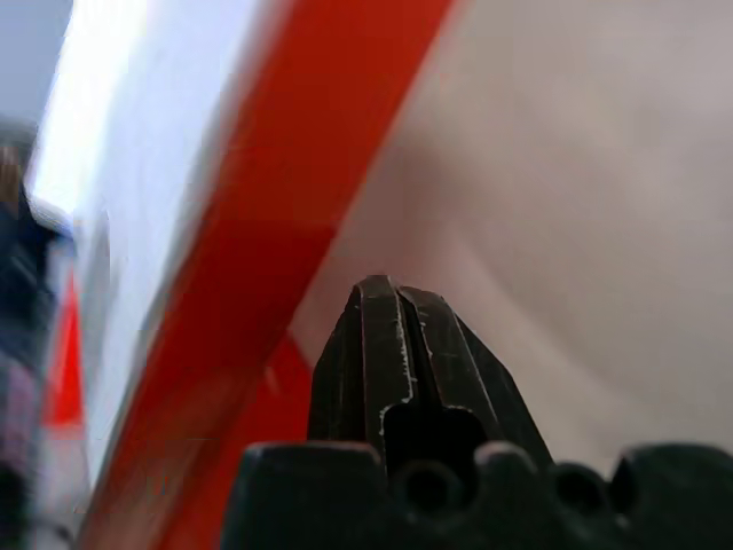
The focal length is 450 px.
So how far away from us is the point at <378, 371> in this picture? Answer in inches. Format: JSON
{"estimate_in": 2.6}
Identify the one closer to the camera: the point at <462, 376> or the point at <253, 234>. Format: JSON
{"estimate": "point at <462, 376>"}
Tell which is farther away: the point at <367, 307> or the point at <183, 105>. Format: JSON
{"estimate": "point at <183, 105>"}
What is the depth value of the point at <278, 179>? Answer in inches. Format: JSON
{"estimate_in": 3.7}
I'd like the distance from the camera to the point at <386, 70>. Answer in inches. Format: JSON
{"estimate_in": 3.5}
Quick check: how far is the point at <386, 70> from the point at <367, 307>? Answer in inches. Format: JSON
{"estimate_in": 1.8}
Using depth, how far is the point at <462, 376> from the point at <278, 179>? Answer in inches. Format: JSON
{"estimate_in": 2.2}
